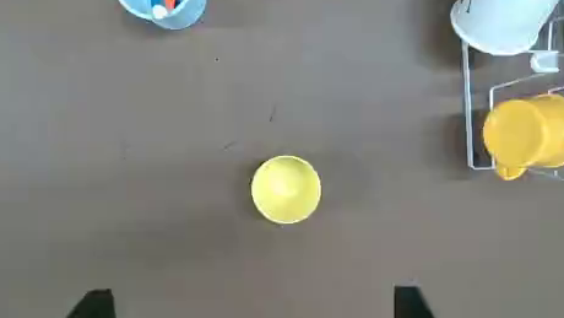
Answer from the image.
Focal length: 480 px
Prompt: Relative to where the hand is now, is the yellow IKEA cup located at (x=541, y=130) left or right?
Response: right

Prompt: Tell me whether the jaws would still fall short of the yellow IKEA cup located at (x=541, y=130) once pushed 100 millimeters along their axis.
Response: yep

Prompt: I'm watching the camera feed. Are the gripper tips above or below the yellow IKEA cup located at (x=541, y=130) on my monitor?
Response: below

